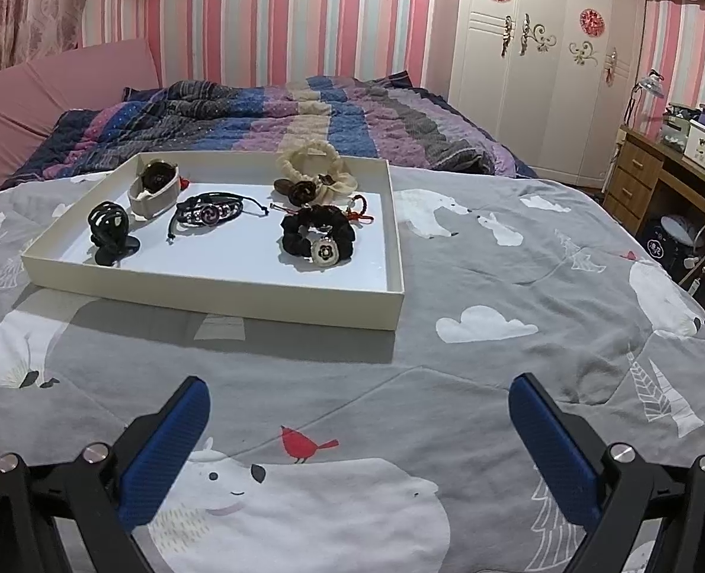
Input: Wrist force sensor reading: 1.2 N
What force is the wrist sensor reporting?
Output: 1.2 N
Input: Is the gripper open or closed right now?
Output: It is open.
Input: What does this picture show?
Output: An open gripper is over a bed with a grey animal-patterned cover, where a shallow white box holds several hair ties and bracelets, with a folded quilt and a wardrobe behind.
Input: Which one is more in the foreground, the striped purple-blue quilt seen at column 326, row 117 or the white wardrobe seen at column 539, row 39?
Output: striped purple-blue quilt
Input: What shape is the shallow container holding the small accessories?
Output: Rectangular.
